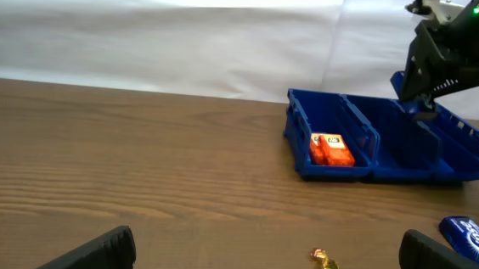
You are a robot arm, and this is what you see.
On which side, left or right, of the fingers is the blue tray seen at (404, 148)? In the photo, the blue tray seen at (404, 148) is found to the right of the gripper.
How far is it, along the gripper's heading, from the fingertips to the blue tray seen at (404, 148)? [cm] The along-axis distance from the fingertips to the blue tray seen at (404, 148) works out to 33.7 centimetres.
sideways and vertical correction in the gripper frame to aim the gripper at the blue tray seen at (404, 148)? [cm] To center the blue tray seen at (404, 148) on the tool axis, the gripper moves 21.0 centimetres right and 13.1 centimetres down.
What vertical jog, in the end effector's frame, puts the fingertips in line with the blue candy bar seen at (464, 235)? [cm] The up/down offset of the blue candy bar seen at (464, 235) from the tool axis, in the tool frame, is 15.7 centimetres down.
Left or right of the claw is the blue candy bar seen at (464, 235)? The blue candy bar seen at (464, 235) is positioned to the gripper's right.
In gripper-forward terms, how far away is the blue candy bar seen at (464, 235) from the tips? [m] The blue candy bar seen at (464, 235) lies ahead of the gripper tips, along the gripper axis, by 0.175 metres.
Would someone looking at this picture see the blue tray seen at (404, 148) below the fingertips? No.
